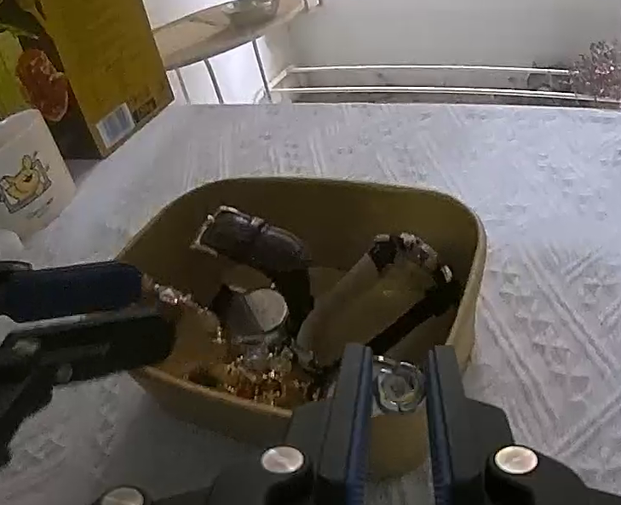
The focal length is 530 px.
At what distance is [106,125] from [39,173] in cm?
10.3

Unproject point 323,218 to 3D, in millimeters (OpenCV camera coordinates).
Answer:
(6, -17, 254)

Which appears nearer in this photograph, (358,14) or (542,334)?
(542,334)

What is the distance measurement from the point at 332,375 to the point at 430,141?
0.212 metres

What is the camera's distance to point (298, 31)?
2.106m

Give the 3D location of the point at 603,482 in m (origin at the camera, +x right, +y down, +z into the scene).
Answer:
(0.099, 0.083, 0.150)

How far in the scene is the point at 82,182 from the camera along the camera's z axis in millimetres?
461

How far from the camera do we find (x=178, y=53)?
104.2 cm

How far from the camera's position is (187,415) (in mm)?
215

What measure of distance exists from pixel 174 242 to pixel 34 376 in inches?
5.87

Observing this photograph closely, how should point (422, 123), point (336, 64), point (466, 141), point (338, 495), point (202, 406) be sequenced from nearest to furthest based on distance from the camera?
point (338, 495), point (202, 406), point (466, 141), point (422, 123), point (336, 64)

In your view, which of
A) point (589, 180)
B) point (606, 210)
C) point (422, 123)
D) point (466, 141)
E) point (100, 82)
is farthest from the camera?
point (100, 82)

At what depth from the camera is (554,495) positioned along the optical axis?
0.067m

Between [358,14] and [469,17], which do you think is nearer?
[469,17]

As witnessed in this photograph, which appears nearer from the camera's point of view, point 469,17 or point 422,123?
point 422,123

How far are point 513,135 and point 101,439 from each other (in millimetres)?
315

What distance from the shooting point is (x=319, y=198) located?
0.818 feet

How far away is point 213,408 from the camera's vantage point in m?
0.180

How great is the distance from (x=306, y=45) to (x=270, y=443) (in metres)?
2.170

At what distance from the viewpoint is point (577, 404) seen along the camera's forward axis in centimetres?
17.7

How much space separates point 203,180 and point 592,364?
1.015 feet

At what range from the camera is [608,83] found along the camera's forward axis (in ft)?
4.367

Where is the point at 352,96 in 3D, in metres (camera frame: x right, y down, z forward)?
(0.163, -0.643, 2.090)
